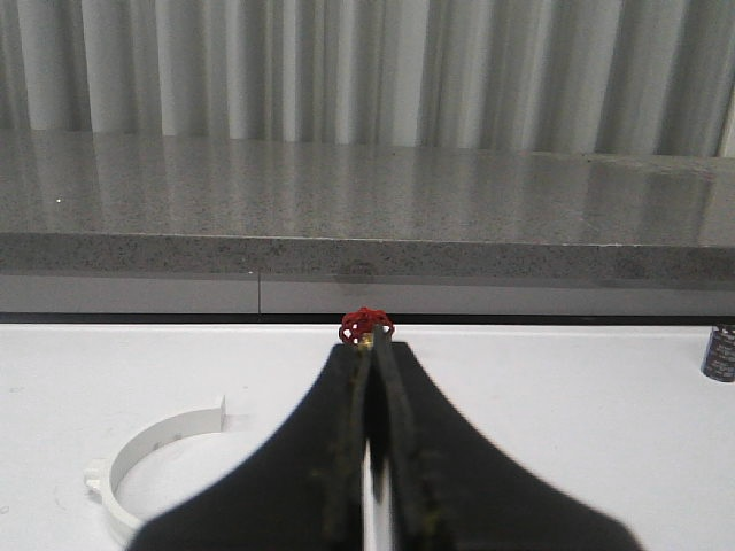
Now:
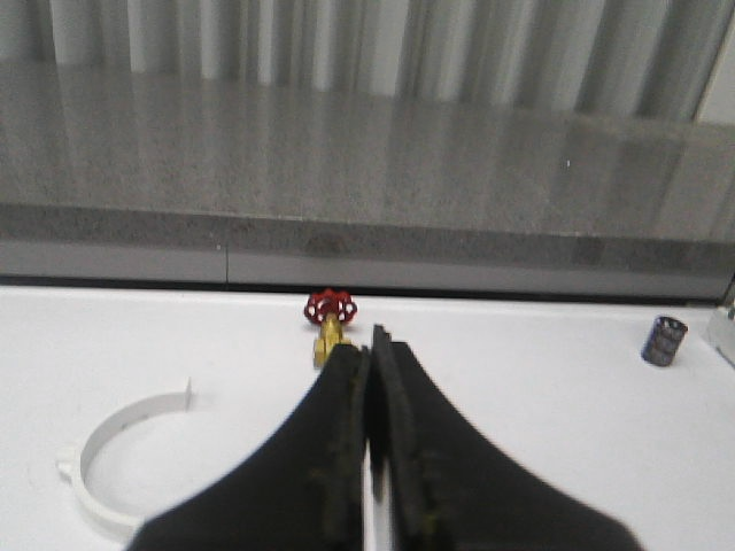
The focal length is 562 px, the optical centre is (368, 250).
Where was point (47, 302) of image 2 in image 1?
[79, 335]
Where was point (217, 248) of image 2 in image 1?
[250, 274]
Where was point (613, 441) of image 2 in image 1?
[685, 452]
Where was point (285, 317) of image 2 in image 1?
[321, 342]
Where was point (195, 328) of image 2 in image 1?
[228, 354]
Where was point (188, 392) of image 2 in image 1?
[223, 412]
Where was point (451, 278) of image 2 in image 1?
[489, 299]
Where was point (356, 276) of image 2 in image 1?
[393, 303]
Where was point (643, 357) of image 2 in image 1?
[704, 372]
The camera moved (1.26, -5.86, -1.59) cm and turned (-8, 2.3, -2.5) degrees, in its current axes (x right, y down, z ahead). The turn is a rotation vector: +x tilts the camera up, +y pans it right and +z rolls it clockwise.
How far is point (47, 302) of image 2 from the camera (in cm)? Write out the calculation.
In image 1: (79, 335)
Lens distortion: small
With the camera's turn undone = (79, 335) rotated by (8, -2.3, 2.5) degrees = (51, 244)
Shift in y = 244 − 302 = -58 px
Pixels from centre = 244 − 250 = -6 px
Depth = (focal length × move down − pixels from centre × move ahead) / shift = (562 × (-5.86) − (-6) × (-1.59)) / (-58) = (-3293.32 − 9.54) / (-58) = -3302.86 / (-58) = 56.9 cm
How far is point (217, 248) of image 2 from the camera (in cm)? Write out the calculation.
In image 1: (250, 274)
Lens distortion: small
With the camera's turn undone = (250, 274) rotated by (8, -2.3, 2.5) degrees = (226, 189)
Shift in y = 189 − 248 = -59 px
Pixels from centre = 189 − 250 = -61 px
Depth = (focal length × move down − pixels from centre × move ahead) / shift = (562 × (-5.86) − (-61) × (-1.59)) / (-59) = (-3293.32 − 96.99) / (-59) = -3390.31 / (-59) = 57.5 cm
